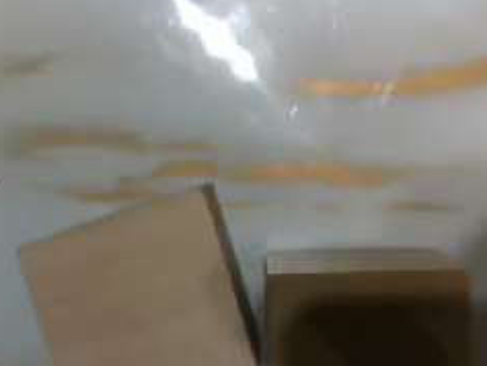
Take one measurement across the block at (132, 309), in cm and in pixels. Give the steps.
Real size ~ 5.1 cm
Edge pixels: (46, 336), (240, 276)
Size in pixels = sqrt((240 - 46)**2 + (336 - 276)**2) = 203 px
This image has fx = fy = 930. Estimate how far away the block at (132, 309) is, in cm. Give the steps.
Distance = focal length * real size / size in pixels = 930 * 5.1 / 203 = 23.4 cm
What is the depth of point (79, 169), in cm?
28.0
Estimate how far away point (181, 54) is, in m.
0.27
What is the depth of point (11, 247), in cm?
28.5
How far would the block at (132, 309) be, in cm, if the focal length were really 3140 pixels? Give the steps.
Distance = focal length * real size / size in pixels = 3140 * 5.1 / 203 = 78.9 cm
